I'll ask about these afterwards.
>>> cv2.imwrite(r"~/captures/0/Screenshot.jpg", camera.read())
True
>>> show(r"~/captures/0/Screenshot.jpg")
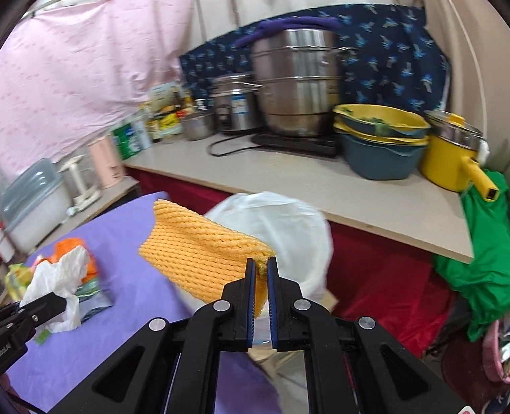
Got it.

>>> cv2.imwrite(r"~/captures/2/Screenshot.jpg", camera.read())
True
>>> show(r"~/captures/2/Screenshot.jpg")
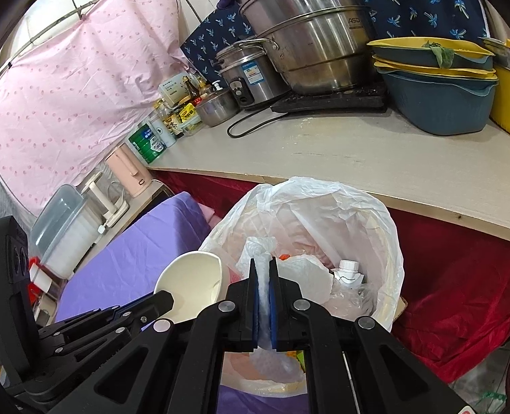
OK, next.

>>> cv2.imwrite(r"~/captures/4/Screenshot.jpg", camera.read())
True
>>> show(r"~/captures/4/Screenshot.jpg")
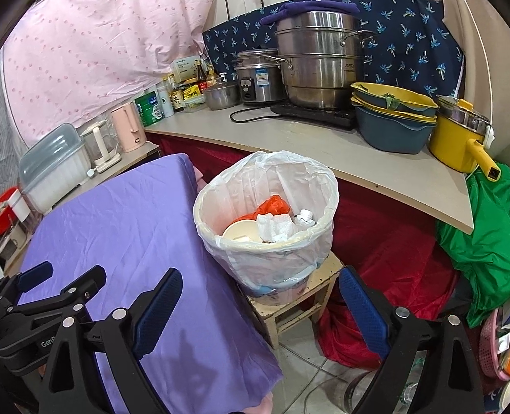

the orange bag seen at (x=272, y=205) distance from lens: 37cm
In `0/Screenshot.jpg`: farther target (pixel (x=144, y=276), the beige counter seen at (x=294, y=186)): the beige counter seen at (x=294, y=186)
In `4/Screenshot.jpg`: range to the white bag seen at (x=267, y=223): 32cm
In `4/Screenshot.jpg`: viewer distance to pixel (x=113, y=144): 86cm
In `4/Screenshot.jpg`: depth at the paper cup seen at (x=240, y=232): 34cm
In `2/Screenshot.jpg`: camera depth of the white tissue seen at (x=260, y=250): 13cm
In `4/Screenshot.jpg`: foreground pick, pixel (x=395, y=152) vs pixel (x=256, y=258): pixel (x=256, y=258)
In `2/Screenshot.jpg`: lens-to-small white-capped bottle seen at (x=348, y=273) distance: 24cm
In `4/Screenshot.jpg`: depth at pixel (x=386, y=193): 31cm
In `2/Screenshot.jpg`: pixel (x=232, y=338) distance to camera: 6cm
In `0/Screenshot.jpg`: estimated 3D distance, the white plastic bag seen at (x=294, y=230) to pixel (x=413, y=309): 39cm
